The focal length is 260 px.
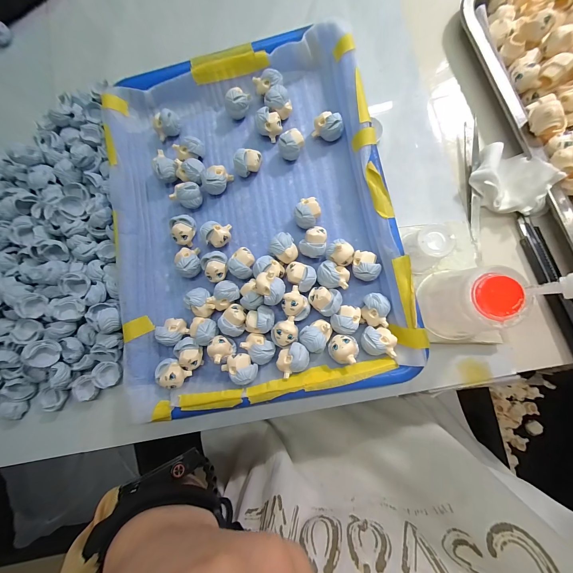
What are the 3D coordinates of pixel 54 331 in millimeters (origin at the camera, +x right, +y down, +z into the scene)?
(-207, 40, 231)

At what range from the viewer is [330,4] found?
28.4cm

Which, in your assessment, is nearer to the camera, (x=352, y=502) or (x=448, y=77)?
(x=352, y=502)

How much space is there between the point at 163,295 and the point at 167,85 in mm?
217

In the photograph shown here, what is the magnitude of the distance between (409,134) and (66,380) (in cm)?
40.3

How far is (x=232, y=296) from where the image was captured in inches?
9.09

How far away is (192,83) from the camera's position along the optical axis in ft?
0.876

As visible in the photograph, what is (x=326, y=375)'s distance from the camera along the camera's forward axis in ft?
0.688

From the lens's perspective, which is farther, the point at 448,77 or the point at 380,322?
the point at 448,77

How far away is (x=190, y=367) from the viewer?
228mm

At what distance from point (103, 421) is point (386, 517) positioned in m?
0.263

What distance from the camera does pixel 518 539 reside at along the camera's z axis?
0.535 feet

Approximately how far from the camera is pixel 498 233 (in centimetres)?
23.5

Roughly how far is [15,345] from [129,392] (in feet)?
0.406

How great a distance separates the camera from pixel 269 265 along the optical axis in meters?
0.228

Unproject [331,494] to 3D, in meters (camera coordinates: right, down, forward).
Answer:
(0.040, 0.187, 0.232)

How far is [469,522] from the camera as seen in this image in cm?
18.1

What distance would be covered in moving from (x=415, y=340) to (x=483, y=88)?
255 millimetres

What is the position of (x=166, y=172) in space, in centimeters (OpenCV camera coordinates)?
(-11.8, -11.2, 25.5)

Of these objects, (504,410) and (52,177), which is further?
(504,410)

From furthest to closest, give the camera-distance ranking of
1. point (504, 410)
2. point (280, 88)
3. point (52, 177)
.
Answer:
1. point (504, 410)
2. point (52, 177)
3. point (280, 88)

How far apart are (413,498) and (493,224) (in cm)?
24.7

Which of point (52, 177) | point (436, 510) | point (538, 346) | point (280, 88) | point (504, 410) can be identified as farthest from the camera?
point (504, 410)
